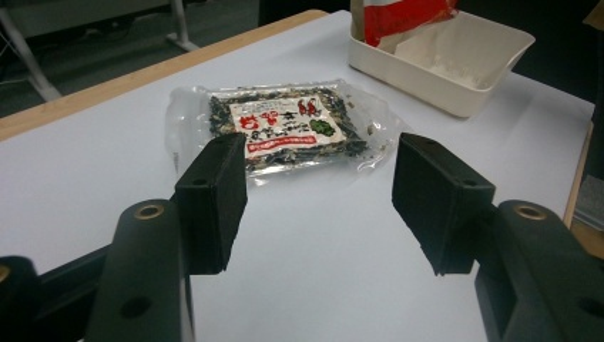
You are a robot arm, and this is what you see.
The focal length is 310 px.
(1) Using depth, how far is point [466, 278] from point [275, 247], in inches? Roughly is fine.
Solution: roughly 7 in
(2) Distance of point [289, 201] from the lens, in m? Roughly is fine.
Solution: roughly 0.31 m
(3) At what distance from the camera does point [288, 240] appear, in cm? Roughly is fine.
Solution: roughly 28 cm
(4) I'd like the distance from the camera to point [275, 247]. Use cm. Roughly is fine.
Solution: roughly 27 cm
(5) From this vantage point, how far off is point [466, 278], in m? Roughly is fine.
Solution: roughly 0.27 m
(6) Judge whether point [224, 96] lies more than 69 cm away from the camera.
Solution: nope
